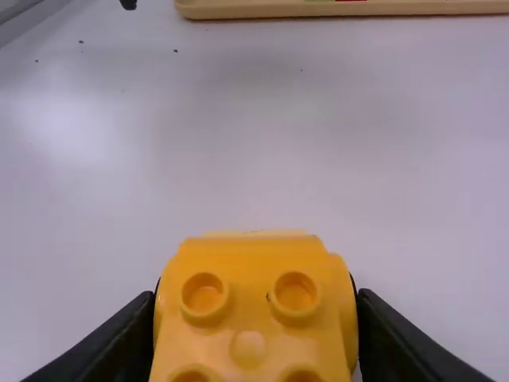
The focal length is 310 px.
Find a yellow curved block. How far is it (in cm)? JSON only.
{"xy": [255, 306], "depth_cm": 7.1}
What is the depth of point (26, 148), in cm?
19.0
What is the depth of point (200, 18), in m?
0.331
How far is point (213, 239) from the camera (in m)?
0.089
